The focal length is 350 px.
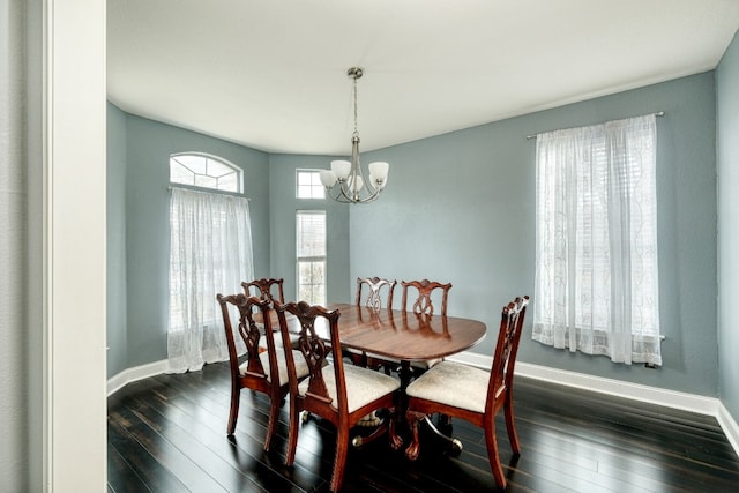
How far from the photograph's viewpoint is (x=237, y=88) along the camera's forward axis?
9.77 feet

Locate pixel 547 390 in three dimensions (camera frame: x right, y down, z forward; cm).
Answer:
(165, 134, 320)

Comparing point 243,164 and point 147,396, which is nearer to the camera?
point 147,396

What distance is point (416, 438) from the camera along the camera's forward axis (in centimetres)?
214

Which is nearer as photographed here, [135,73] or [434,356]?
[434,356]

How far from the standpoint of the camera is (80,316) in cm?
90

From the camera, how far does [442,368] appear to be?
2348 millimetres

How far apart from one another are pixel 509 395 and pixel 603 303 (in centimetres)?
154

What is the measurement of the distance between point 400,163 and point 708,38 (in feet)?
9.83

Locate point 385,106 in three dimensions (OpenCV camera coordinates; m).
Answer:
(0.15, -1.39, 3.43)

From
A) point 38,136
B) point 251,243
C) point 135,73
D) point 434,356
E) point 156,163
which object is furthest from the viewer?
point 251,243

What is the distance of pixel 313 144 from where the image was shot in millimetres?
4629

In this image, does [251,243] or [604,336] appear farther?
[251,243]

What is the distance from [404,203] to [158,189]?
9.41 ft

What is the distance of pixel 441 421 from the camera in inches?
101

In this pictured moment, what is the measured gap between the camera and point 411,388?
84.4 inches

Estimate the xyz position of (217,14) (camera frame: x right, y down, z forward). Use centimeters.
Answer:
(-90, -137, 204)

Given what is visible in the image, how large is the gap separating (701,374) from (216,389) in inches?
164

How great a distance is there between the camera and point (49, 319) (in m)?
0.85

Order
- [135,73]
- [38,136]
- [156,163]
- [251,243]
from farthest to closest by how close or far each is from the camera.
[251,243], [156,163], [135,73], [38,136]

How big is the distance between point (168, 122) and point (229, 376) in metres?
2.81

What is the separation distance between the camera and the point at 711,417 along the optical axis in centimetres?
269

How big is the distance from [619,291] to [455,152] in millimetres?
2213
